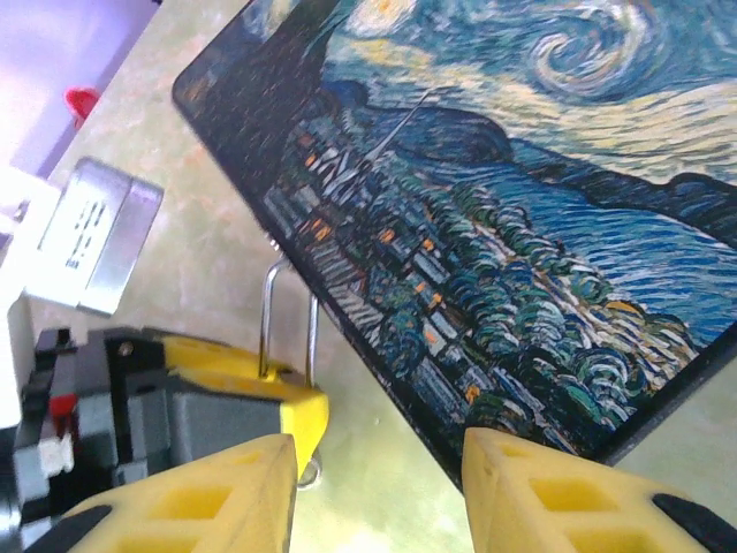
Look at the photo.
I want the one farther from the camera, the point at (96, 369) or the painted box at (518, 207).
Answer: point at (96, 369)
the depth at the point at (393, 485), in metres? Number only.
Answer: 0.186
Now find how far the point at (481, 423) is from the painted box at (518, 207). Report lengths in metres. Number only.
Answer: 0.054
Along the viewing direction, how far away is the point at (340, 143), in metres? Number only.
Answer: 0.154
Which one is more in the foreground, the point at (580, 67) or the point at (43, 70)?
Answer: point at (580, 67)
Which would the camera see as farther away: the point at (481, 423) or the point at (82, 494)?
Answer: point at (82, 494)
